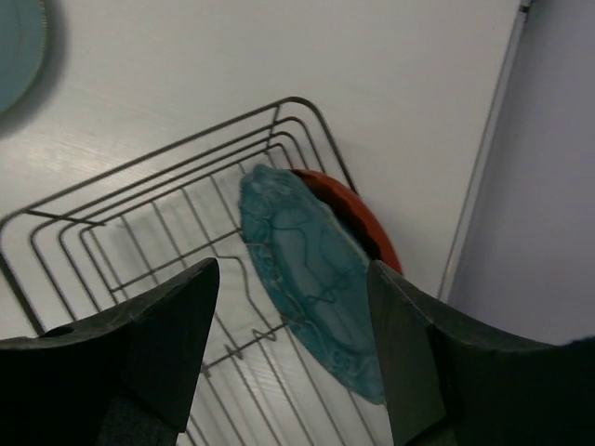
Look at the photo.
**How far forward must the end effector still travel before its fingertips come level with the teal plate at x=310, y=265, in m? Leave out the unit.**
0.102

